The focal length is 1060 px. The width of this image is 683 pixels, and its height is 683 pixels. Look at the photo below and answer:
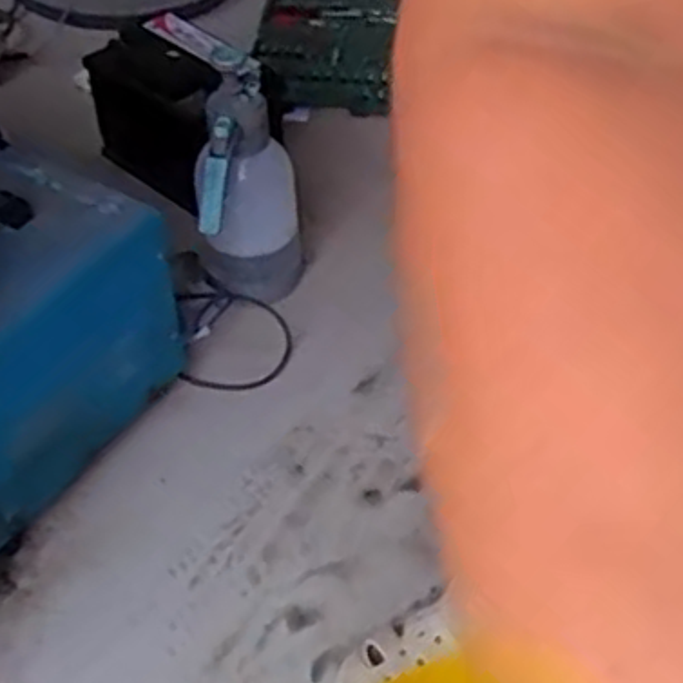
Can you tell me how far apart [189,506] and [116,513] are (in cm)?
7.3

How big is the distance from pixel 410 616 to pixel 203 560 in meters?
0.223

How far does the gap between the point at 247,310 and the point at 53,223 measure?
0.336 metres

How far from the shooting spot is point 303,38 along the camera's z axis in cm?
176.0

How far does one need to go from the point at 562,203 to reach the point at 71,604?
0.957 meters

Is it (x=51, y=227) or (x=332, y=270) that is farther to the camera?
(x=332, y=270)

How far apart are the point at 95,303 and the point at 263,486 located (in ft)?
0.896

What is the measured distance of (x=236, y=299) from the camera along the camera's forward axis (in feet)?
4.432

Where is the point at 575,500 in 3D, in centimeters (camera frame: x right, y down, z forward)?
(4.3, 2.9, 19.2)

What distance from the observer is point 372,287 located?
136.7cm

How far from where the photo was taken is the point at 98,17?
5.658ft

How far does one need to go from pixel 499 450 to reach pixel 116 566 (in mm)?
955

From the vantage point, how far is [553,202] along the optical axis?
0.215m

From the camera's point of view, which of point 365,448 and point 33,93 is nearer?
point 365,448

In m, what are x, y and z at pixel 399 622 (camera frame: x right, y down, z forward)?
(0.060, 0.274, 1.047)

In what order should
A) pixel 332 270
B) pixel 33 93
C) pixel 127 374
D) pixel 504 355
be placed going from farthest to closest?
pixel 33 93 > pixel 332 270 > pixel 127 374 > pixel 504 355

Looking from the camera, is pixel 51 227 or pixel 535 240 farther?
pixel 51 227

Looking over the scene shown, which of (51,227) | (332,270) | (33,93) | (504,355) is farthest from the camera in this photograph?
(33,93)

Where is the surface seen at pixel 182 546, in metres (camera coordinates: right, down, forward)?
(-0.160, 0.209, 1.124)

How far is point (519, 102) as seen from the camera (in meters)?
0.224

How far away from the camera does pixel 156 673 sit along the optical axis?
103.2 cm

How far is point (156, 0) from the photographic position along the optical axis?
6.003ft

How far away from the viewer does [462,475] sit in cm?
21.6
